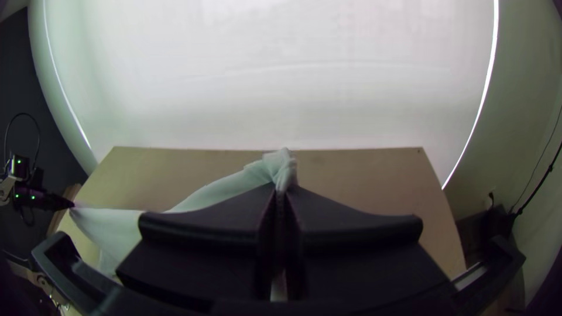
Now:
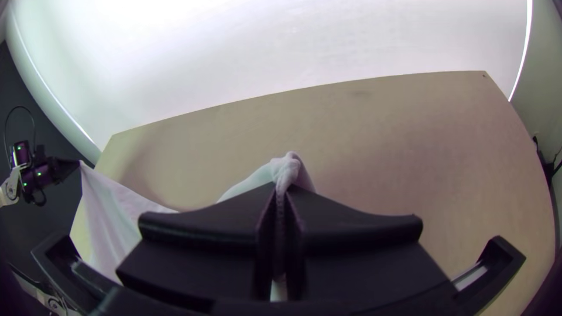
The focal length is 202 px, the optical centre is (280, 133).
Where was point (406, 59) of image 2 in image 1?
[357, 137]
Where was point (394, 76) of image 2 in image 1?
[345, 150]
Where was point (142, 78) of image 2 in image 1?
[161, 112]
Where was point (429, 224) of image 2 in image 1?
hidden
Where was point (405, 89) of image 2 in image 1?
[350, 159]
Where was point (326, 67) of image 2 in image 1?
[299, 137]
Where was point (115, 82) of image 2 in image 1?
[134, 106]
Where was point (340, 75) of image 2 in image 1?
[308, 144]
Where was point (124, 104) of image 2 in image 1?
[137, 126]
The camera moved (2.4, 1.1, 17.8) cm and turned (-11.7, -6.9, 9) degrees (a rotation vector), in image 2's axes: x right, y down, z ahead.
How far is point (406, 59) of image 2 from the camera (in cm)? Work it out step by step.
Match in image 1: (357, 137)
Lens distortion: too large to triangulate
Depth by eye ≈ 31.0 cm
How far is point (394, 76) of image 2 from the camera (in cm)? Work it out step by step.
Match in image 1: (345, 150)
Lens distortion: too large to triangulate
Depth by eye ≈ 31.0 cm
